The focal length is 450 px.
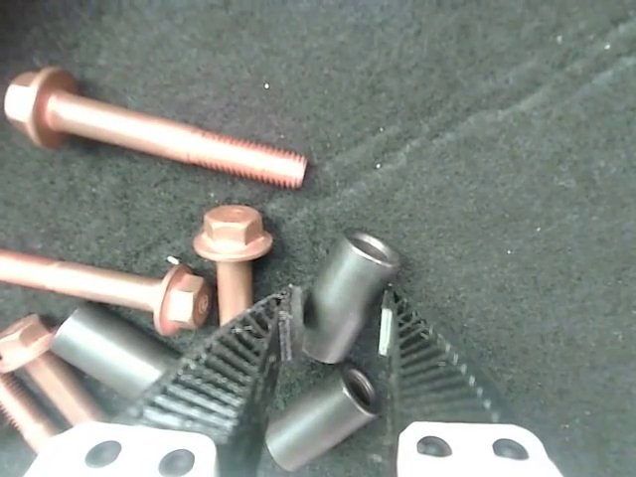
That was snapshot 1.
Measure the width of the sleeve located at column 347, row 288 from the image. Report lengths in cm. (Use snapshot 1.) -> approximately 1.9 centimetres
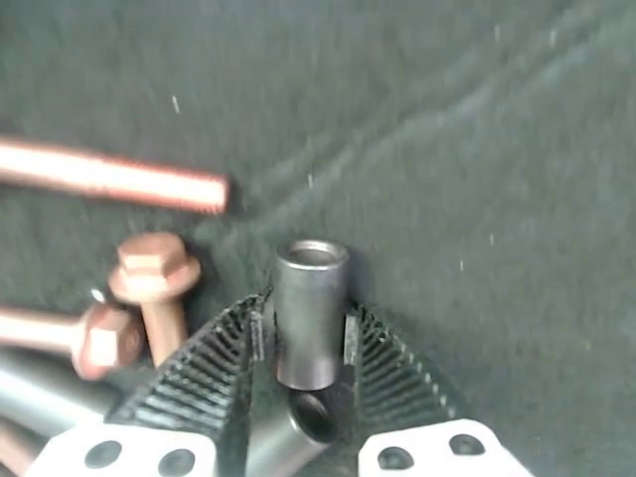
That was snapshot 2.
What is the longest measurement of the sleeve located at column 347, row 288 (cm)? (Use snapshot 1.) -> approximately 4.2 centimetres
